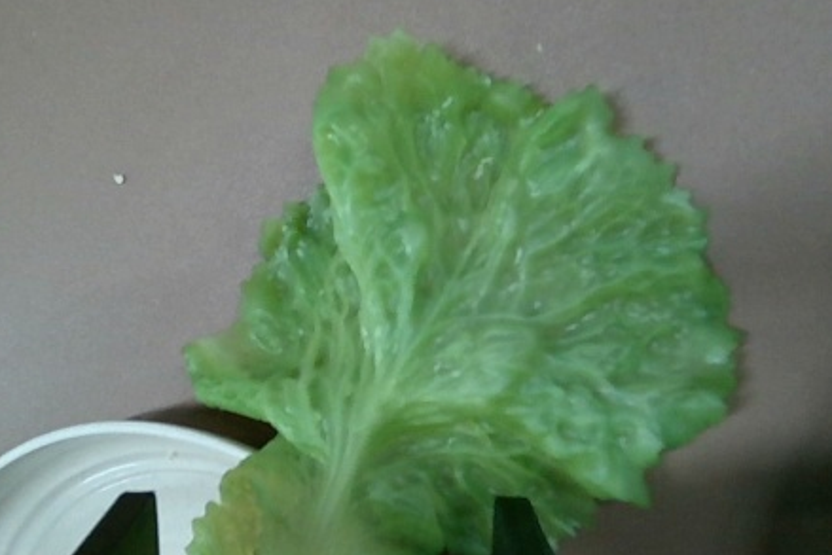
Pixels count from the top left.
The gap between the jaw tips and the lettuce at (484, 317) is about 0.058 metres.
